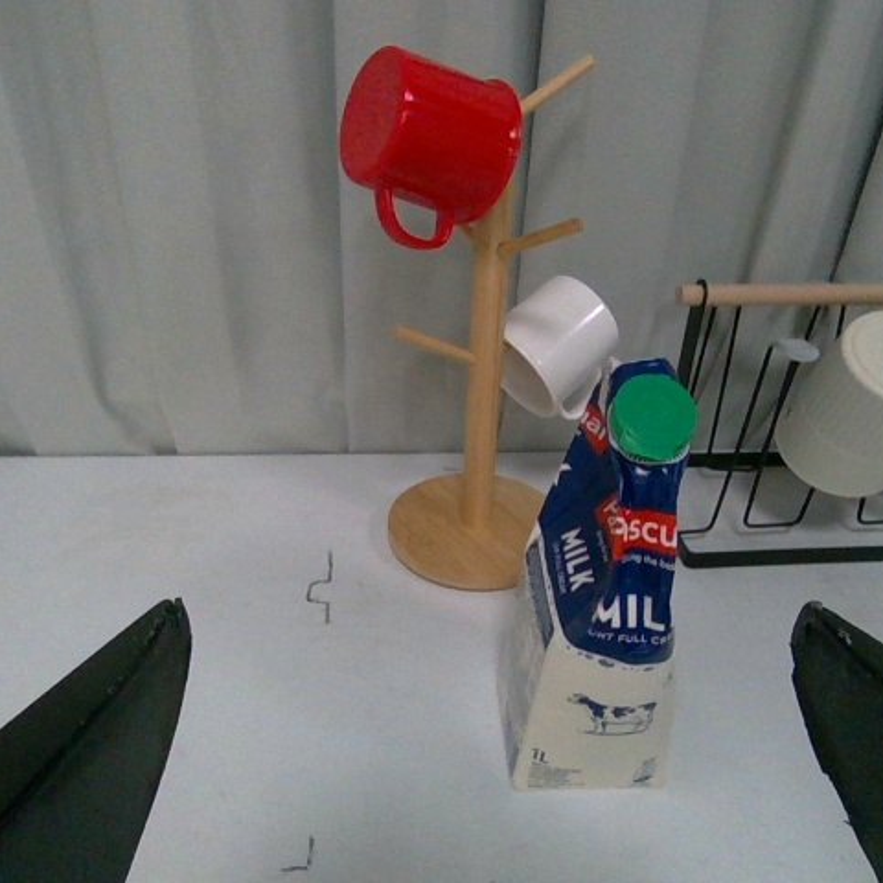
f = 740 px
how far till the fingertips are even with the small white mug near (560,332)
0.345m.

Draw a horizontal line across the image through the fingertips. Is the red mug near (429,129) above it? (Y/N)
Y.

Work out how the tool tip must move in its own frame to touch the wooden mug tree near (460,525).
0.028m right, 0.232m down, 0.344m forward.

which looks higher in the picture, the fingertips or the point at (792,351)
The point at (792,351).

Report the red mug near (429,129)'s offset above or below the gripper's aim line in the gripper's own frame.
0.030m up.

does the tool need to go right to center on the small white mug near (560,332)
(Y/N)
Y.

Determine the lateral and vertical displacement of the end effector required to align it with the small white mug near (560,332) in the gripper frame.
0.083m right, 0.090m down.

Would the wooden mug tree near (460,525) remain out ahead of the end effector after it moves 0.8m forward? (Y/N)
N.

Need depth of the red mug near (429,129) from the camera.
0.334m.

